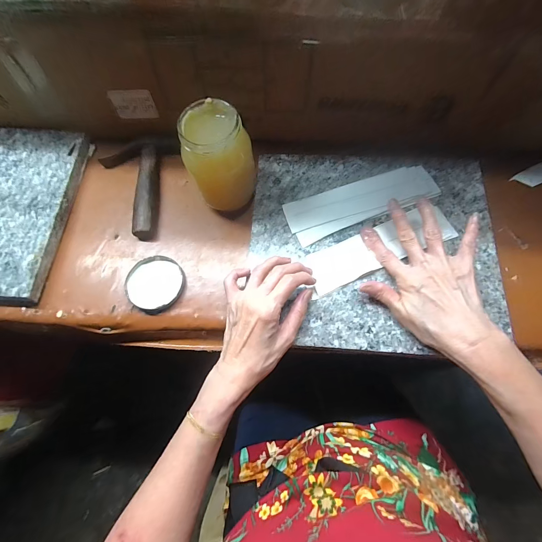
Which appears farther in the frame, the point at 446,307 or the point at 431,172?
the point at 431,172

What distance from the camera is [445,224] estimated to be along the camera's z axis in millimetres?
373

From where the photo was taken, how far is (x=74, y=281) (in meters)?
0.385

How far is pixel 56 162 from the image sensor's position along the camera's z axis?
42.7 cm

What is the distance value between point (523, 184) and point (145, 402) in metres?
1.249

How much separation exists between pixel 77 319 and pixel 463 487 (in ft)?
1.747

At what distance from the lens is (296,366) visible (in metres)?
0.517

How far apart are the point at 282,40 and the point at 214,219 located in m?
0.225

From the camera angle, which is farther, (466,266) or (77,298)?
(77,298)

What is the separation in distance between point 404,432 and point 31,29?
69.2 cm

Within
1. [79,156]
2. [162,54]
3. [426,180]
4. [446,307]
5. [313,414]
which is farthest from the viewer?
[313,414]

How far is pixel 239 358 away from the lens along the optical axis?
0.304 meters

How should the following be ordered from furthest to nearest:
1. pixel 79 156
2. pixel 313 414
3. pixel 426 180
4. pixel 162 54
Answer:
1. pixel 313 414
2. pixel 79 156
3. pixel 426 180
4. pixel 162 54

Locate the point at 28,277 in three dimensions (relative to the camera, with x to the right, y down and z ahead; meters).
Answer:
(-0.299, 0.008, 0.368)

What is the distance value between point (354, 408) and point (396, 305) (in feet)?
0.870

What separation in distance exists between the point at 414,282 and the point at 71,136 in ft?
1.695

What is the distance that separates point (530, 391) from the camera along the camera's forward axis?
254 mm

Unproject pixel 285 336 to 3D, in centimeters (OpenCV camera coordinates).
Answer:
(1.5, 6.9, 31.3)

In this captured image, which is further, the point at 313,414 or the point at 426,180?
the point at 313,414

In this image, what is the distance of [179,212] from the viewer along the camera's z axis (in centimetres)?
42.1

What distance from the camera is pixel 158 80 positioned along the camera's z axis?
0.382 metres

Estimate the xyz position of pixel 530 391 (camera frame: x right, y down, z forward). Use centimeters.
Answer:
(22.2, 10.3, 25.4)

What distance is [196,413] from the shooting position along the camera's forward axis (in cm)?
29.9
